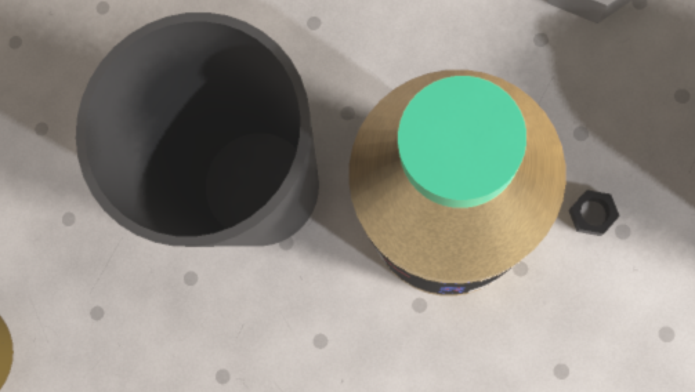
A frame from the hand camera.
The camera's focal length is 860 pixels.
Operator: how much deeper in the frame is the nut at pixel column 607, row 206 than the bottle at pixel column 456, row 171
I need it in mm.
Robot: 138
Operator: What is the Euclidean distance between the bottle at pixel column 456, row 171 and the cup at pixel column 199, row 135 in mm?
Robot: 160
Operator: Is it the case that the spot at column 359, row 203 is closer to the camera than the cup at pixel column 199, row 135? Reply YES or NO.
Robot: YES
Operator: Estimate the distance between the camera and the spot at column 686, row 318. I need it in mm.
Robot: 336
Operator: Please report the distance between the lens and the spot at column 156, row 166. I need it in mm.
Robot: 310
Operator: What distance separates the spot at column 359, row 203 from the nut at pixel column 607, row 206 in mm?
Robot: 136
